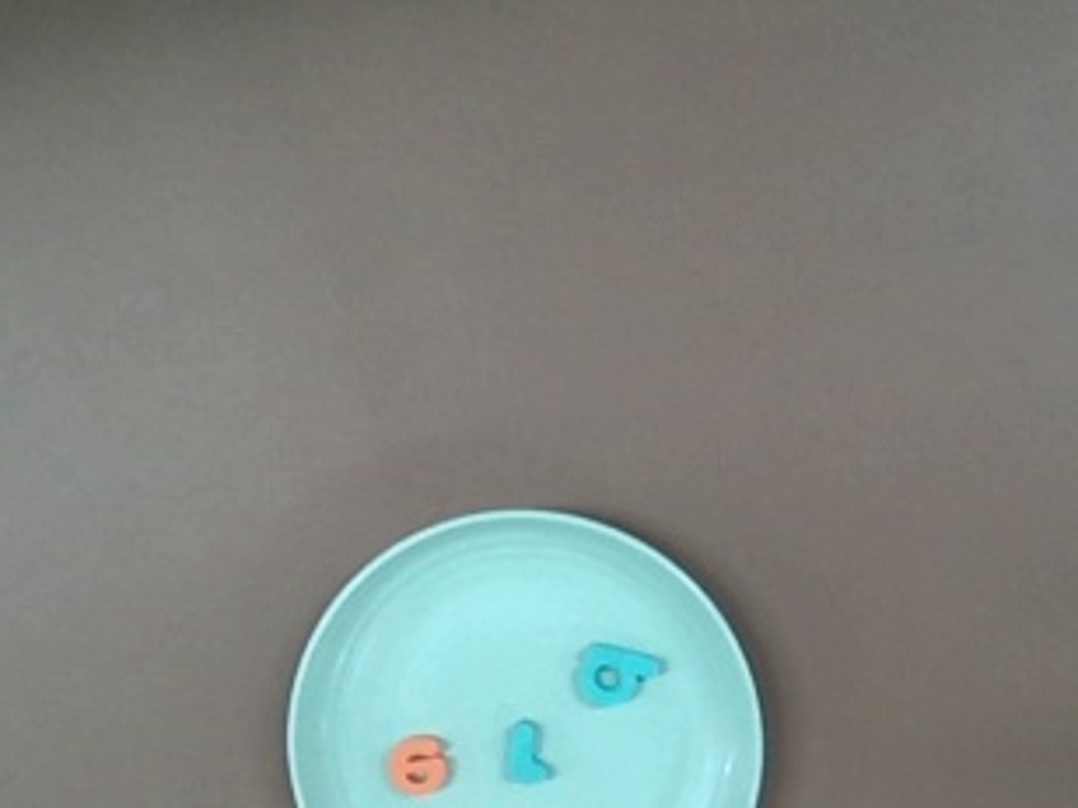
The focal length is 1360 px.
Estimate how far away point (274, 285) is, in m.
0.572
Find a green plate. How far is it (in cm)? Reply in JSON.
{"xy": [509, 624], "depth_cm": 57.9}
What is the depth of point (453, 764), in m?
0.587
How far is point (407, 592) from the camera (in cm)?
57.5
